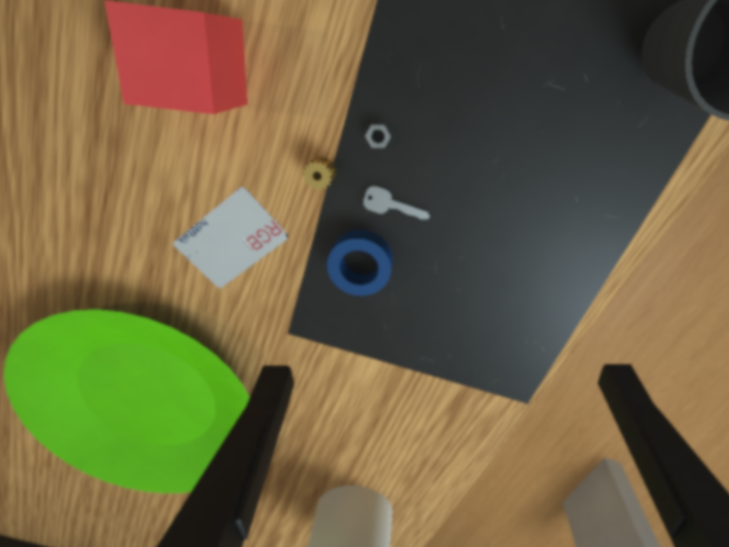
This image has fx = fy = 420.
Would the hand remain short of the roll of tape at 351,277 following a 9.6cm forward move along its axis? yes
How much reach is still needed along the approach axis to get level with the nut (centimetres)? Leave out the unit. 22.4
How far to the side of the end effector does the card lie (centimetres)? 16.3 left
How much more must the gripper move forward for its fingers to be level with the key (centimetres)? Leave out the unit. 22.3
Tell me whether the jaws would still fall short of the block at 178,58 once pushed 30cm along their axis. no
